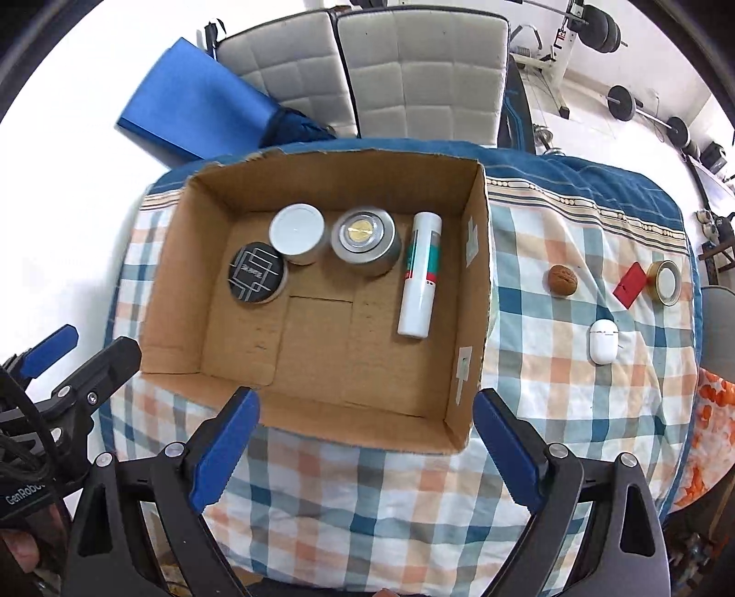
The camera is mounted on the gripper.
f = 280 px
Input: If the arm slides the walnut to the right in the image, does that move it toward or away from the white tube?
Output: away from
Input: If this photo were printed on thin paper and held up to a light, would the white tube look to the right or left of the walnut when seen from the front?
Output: left
